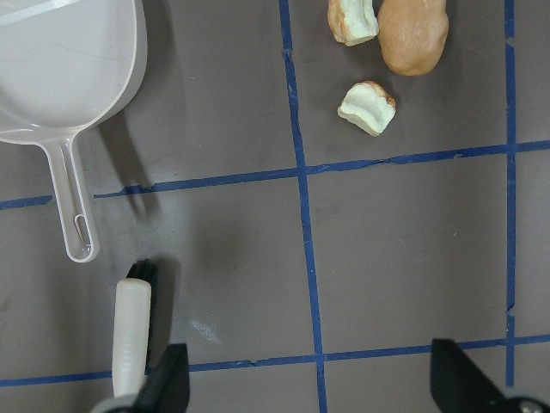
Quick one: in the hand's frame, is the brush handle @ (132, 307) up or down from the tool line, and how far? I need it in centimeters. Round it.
Down by 8 cm
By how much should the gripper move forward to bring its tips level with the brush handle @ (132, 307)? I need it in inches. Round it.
11 in
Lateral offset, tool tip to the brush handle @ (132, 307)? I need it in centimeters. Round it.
Left by 17 cm
